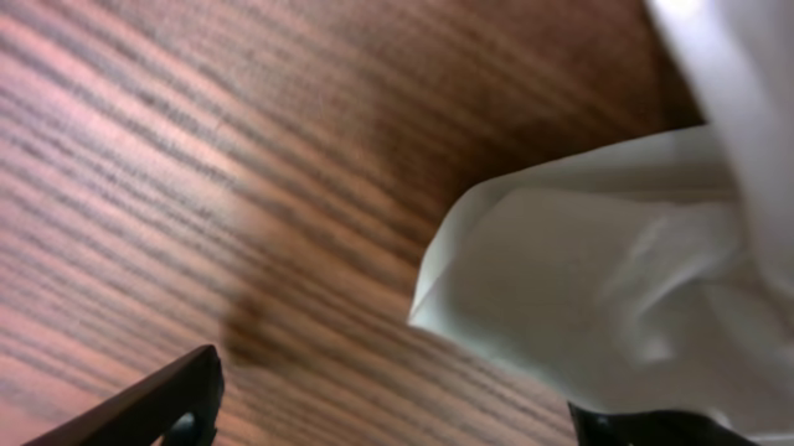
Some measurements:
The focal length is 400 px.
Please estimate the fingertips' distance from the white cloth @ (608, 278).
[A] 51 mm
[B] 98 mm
A
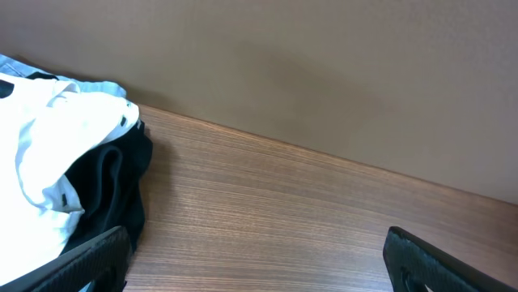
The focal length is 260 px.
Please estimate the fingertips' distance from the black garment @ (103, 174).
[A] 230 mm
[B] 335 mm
A
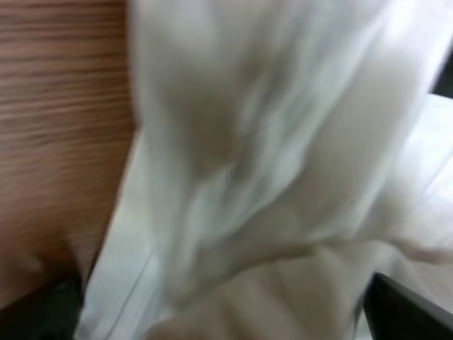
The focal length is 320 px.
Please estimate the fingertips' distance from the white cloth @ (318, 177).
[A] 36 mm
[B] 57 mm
B
